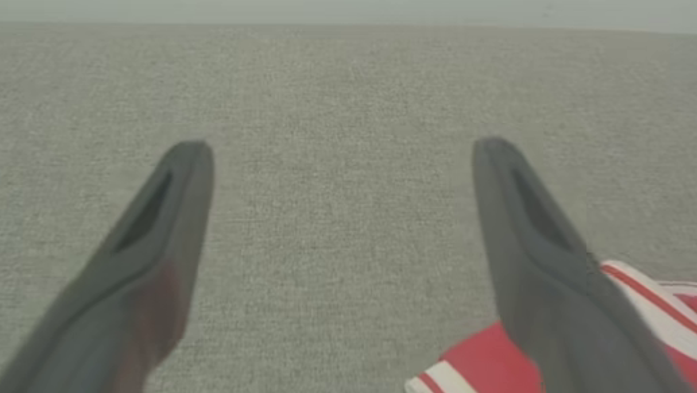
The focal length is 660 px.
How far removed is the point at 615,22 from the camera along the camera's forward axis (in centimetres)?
65.6

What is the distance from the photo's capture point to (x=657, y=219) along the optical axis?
1.007 feet

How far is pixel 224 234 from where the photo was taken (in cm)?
28.8

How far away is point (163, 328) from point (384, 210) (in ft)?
0.735

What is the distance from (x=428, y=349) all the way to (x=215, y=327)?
3.11 inches

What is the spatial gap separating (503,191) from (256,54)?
357 millimetres

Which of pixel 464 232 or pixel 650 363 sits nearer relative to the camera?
pixel 650 363

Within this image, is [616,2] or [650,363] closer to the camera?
[650,363]

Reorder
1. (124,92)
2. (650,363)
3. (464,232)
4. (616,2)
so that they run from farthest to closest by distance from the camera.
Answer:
(616,2), (124,92), (464,232), (650,363)

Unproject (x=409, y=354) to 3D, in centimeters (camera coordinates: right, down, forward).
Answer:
(2.2, 5.7, 25.0)

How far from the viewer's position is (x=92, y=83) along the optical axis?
0.384 m

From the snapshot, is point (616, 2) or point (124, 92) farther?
point (616, 2)

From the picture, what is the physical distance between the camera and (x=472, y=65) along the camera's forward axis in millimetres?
417

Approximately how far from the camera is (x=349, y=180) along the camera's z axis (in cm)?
32.0

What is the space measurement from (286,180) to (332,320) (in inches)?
3.29

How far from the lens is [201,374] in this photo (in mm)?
240

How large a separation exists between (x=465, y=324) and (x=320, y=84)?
0.186 metres

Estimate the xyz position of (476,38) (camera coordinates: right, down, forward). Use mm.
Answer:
(89, -111, 454)

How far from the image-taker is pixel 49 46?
1.408ft

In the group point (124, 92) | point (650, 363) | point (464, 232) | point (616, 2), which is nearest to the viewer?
point (650, 363)

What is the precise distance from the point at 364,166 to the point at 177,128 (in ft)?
0.333

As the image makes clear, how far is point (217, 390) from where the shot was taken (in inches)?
9.29

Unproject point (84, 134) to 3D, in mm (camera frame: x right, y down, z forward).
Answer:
(-136, -32, 341)
